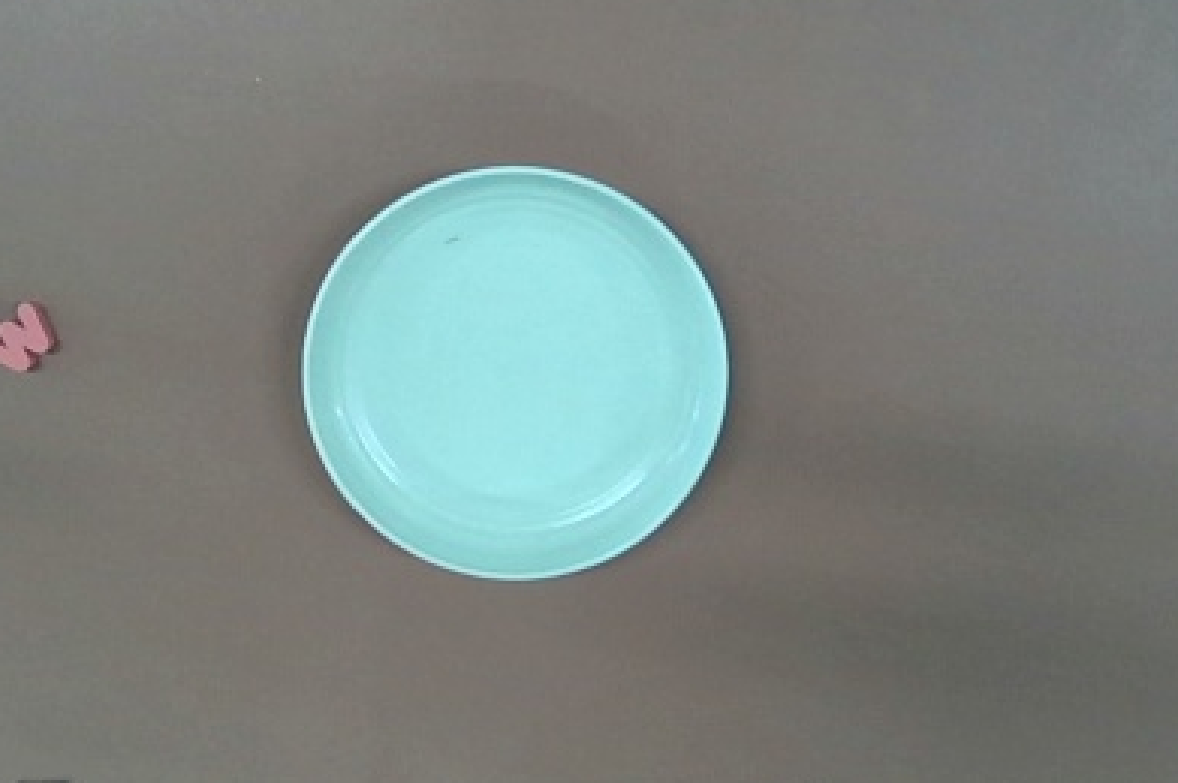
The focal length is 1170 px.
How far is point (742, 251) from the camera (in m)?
0.55
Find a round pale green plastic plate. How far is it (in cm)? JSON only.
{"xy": [513, 350], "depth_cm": 56.3}
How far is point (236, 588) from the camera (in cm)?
60.1
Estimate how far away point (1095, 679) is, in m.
0.59
